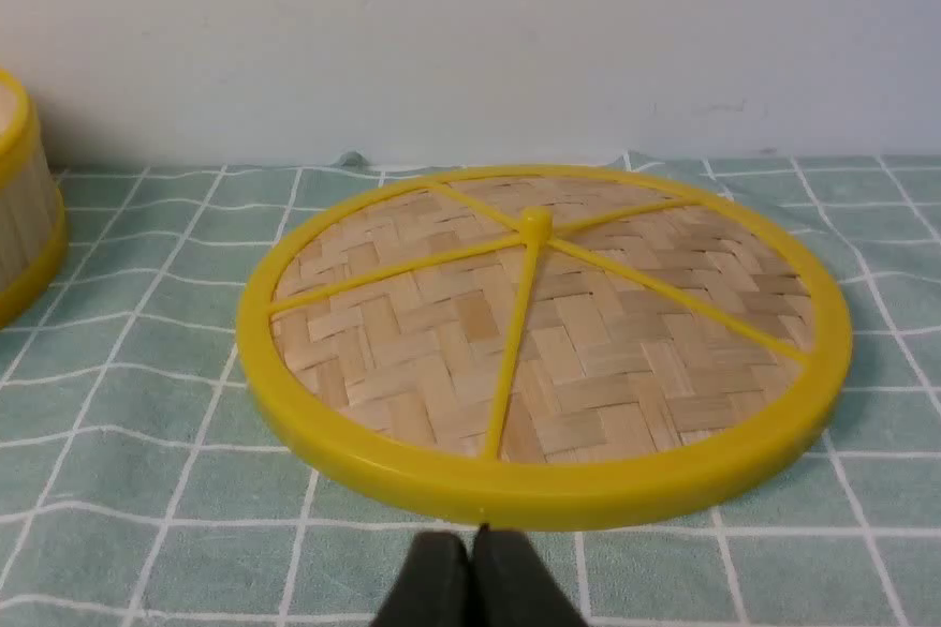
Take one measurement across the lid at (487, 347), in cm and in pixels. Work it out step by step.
Physical size ≈ 24.5 cm
Opposite edges: (238, 347), (852, 347)
Size in the image = 852 − 238 = 614 px
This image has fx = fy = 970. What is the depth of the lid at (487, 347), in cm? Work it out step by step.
Distance = focal length × physical size / size in the image = 970 × 24.5 / 614 = 38.7 cm
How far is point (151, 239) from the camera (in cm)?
51.1
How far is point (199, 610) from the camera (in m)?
0.313
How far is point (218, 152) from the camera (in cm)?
58.1
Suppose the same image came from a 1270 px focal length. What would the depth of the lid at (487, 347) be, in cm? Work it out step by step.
Distance = focal length × physical size / size in the image = 1270 × 24.5 / 614 = 50.7 cm
